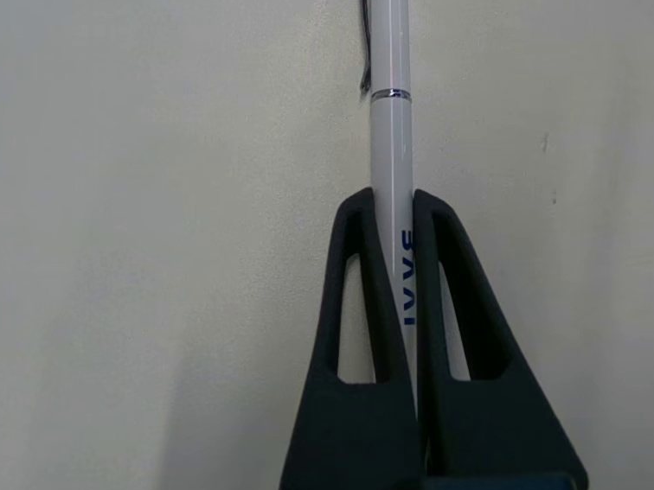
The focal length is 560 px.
Depth of the surface at x=160, y=336 from the viewer? Answer: 0.128 meters or so.
Which sits further from the lens, the surface at x=466, y=393 or the surface at x=29, y=262? Answer: It would be the surface at x=29, y=262.
Tell which is farther away: the surface at x=491, y=433 or the surface at x=349, y=34. Answer: The surface at x=349, y=34 is the farther one.
What's the spatial distance between the surface at x=491, y=433 and the surface at x=466, y=393? Answer: It comes to 0.007 meters.
What's the range from the camera to the surface at x=186, y=281? Answer: About 0.130 meters from the camera.
distance camera the surface at x=120, y=28 Answer: Estimated at 0.139 meters.
